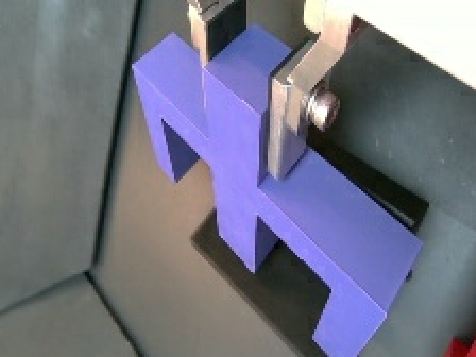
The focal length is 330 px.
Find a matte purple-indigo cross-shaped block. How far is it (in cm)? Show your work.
Position in the image: (215, 113)
Edges: (165, 40), (392, 302)
Span in pixels = sqrt((392 - 165)**2 + (302 - 40)**2) = 347 px
Real span ~ 15.4 cm
Depth = focal length * real span / span in pixels = 330 * 15.4 / 347 = 14.6 cm
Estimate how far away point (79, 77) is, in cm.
31.2
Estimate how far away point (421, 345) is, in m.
0.184
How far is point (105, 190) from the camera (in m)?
0.363
